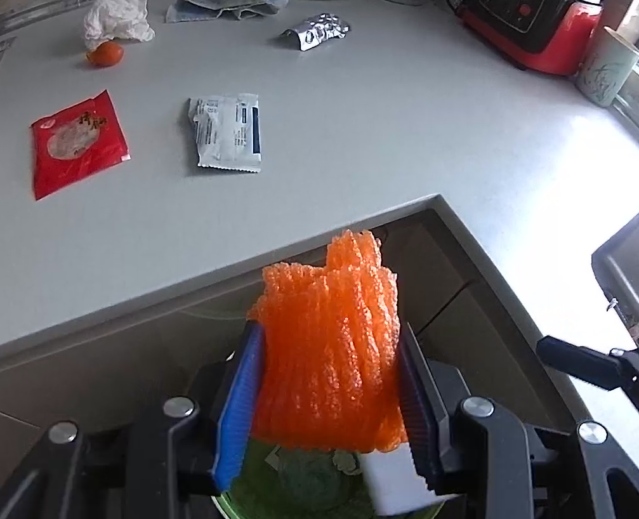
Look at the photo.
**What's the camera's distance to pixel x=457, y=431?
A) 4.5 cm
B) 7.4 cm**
B

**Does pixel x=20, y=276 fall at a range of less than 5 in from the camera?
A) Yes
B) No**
B

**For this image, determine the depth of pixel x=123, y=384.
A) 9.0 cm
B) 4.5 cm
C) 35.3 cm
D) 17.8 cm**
C

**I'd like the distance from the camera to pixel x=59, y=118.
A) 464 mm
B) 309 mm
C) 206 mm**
B

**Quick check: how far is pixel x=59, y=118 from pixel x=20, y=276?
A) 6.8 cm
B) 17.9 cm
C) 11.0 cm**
B

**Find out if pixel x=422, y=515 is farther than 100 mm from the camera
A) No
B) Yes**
B

